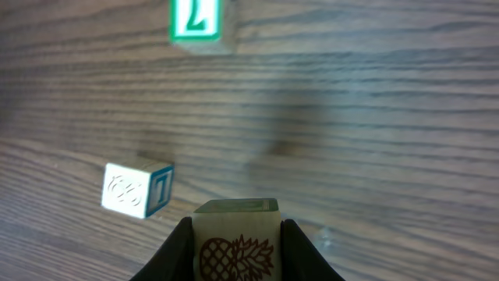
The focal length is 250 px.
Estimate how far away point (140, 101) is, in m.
0.18
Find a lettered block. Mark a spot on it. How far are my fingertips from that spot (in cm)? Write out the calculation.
Where the fingertips would meet: at (246, 232), depth ≈ 9.5 cm
Lettered block: at (203, 26), depth ≈ 13.3 cm
Forward = object depth − fingertip depth = 13.3 − 9.5 = 3.8 cm
Right of the fingertips ≈ -2.3 cm
Down from the fingertips ≈ -9.4 cm
Straight-line distance = √(forward² + right² + down²) = √(3.8² + (-2.3)² + (-9.4)²) = 10.4 cm
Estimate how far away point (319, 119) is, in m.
0.15
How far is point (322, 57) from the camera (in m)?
0.15
